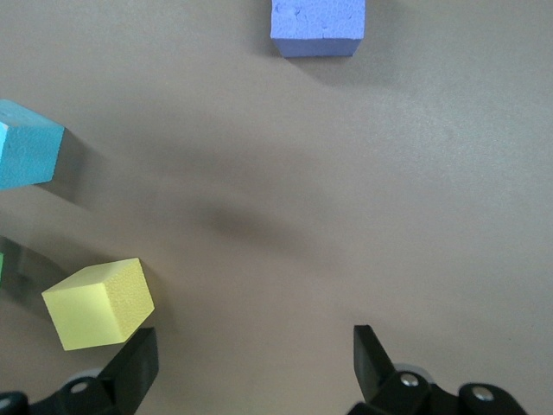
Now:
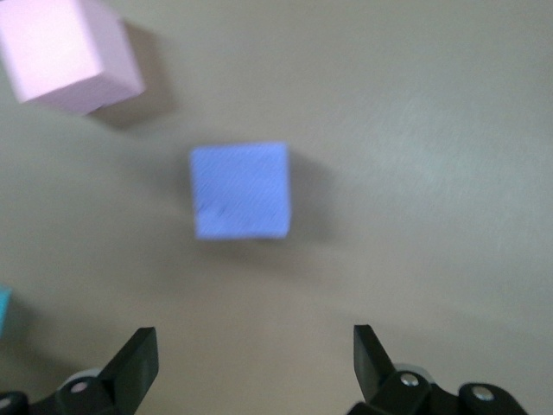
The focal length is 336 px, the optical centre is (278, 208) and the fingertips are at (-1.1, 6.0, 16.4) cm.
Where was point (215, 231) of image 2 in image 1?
[287, 35]
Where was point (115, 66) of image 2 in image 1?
out of view
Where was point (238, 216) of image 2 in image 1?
[313, 18]
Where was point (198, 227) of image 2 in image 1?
[272, 30]
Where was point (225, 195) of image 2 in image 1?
out of view
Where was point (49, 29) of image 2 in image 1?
out of view
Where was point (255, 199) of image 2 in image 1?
out of view
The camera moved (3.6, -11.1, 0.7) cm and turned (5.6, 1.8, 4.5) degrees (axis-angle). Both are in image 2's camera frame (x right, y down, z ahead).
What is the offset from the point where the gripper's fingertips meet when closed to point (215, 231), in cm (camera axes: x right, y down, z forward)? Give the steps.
Same point in image 1: (287, 35)
Lens distortion: small
Without the rotation = (287, 35) rotated by (-5.6, -1.8, -4.5) degrees = (265, 75)
Parallax in y = 75 - 231 = -156 px
Pixels from centre = 75 - 208 = -133 px
Depth = (focal length * move down - pixels from centre * move ahead) / parallax = (336 * (-11.1) - (-133) * 0.7) / (-156) = (-3729.6 - (-93.1)) / (-156) = -3636.5 / (-156) = 23.3 cm
Right of the camera = (x - centre x) * depth / focal length = (215 - 278) * 23.3 / 336 = -4.4 cm
Down from the camera = (y - centre y) * depth / focal length = (231 - 208) * 23.3 / 336 = 1.6 cm
Offset = (right, down, depth) - fingertips = (-4.4, 1.6, 23.3) - (-1.1, 6.0, 16.4) = (-3.3, -4.4, 6.9) cm
Between the fingers? no
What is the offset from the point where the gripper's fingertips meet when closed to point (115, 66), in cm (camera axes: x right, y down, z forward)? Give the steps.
Same point in image 1: out of view, so can't triangulate
Depth by eye ~ 23.6 cm
Right of the camera ~ -11.6 cm
Down from the camera ~ -10.2 cm
Offset = (right, down, depth) - fingertips = (-11.6, -10.2, 23.6) - (-1.1, 6.0, 16.4) = (-10.5, -16.2, 7.2) cm
Between the fingers? no
